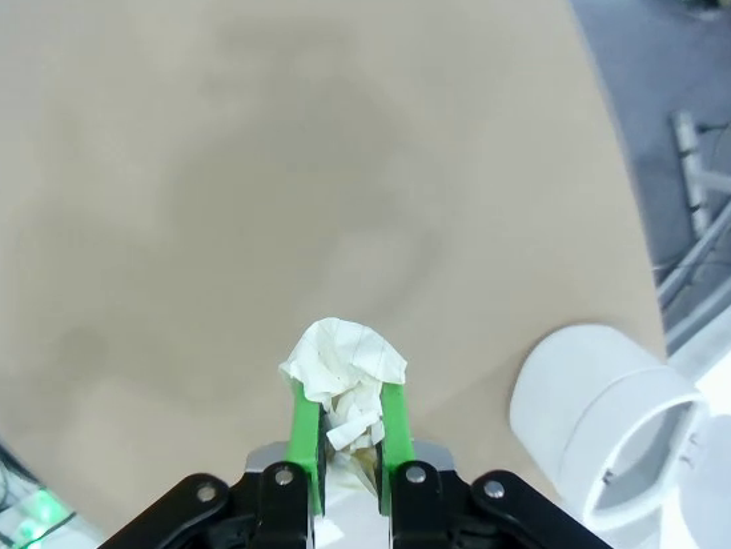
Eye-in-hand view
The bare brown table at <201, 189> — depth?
About 304 mm

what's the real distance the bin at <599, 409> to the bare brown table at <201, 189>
About 321 mm

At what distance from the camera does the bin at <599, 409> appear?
About 318 mm

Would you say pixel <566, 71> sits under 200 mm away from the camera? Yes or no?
No

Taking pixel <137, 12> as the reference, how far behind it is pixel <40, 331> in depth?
About 54 mm

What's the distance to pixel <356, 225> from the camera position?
About 337 mm

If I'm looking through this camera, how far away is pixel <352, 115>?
About 310 mm

